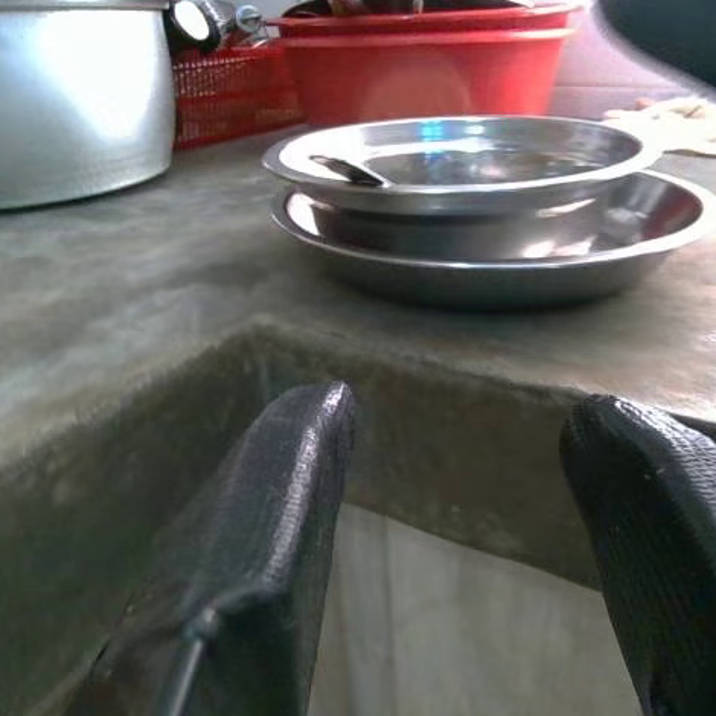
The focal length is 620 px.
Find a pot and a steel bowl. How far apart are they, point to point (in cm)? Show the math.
Pot: pixel (52, 107), depth: about 35.4 cm
Steel bowl: pixel (448, 165), depth: about 31.0 cm
Gap in the image plane: about 23.2 cm
Depth gap = 35.4 - 31.0 = 4.4 cm
Straight-line distance = sqrt(gap in the image plane^2 + depth gap^2) = sqrt(23.2^2 + 4.4^2) = 23.6 cm
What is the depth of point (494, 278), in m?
0.199
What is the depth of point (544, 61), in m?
0.497
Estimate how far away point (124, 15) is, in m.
0.363
